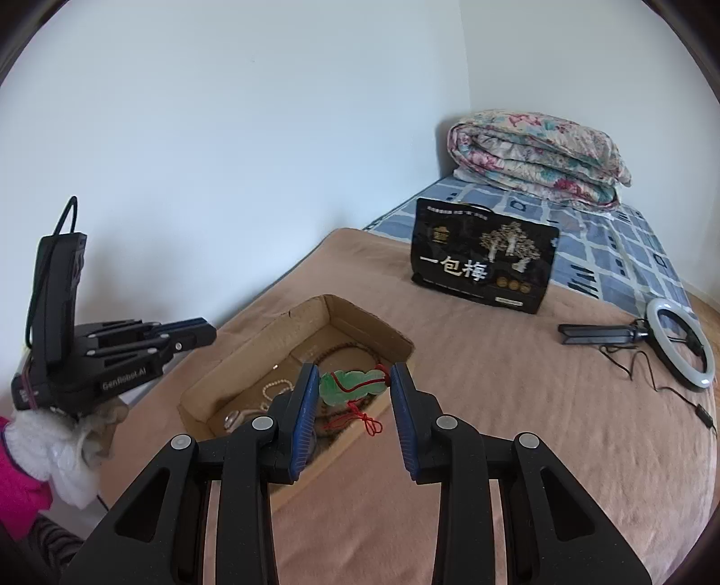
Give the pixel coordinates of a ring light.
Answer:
[679, 348]

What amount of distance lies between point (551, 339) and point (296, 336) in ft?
1.279

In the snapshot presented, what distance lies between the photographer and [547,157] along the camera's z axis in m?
0.713

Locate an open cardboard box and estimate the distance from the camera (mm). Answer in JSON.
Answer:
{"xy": [252, 360], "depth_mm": 345}

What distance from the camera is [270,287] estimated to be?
54.7 cm

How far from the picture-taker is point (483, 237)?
38.4 centimetres

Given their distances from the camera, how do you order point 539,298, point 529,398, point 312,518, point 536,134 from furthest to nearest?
point 536,134 → point 539,298 → point 529,398 → point 312,518

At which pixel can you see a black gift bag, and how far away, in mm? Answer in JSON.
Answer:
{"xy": [484, 263], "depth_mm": 399}

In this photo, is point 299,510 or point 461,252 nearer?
point 299,510

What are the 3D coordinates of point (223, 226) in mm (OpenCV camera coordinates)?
(-221, -123, 420)

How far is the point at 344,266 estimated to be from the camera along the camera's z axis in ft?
1.807

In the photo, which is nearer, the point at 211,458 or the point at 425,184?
the point at 211,458

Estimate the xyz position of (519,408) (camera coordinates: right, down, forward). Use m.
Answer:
(0.204, 0.135, 0.279)

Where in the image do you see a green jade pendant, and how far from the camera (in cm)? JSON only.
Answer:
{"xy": [349, 382], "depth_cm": 12.4}

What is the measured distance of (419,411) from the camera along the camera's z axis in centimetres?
8.7

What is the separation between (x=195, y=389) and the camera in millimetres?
289

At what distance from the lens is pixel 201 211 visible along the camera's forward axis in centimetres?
37.9

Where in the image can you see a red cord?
[355,413]

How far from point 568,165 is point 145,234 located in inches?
46.40

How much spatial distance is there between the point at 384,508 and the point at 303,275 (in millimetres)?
433

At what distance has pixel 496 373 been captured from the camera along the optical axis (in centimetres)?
32.5

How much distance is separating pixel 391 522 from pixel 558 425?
227 mm
